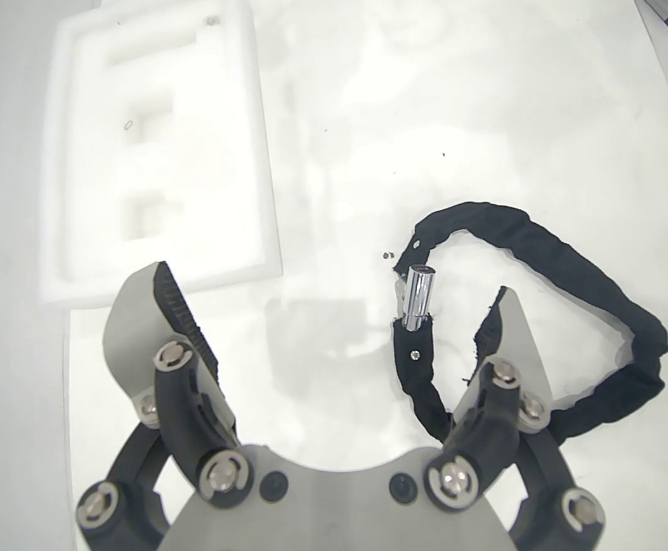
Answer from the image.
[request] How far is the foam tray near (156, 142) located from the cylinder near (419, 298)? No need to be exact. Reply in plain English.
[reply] The distance of the foam tray near (156, 142) from the cylinder near (419, 298) is about 26 cm.
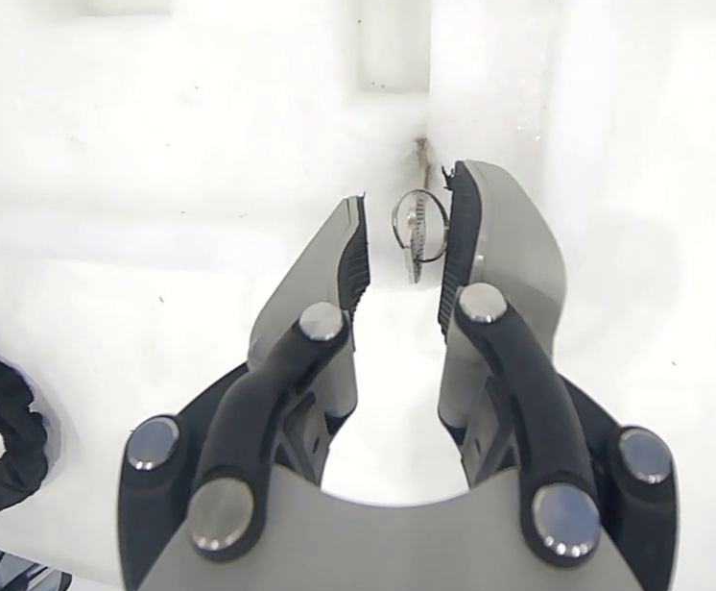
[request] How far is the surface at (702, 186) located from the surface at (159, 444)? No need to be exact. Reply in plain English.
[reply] The distance of the surface at (702, 186) from the surface at (159, 444) is about 17 cm.
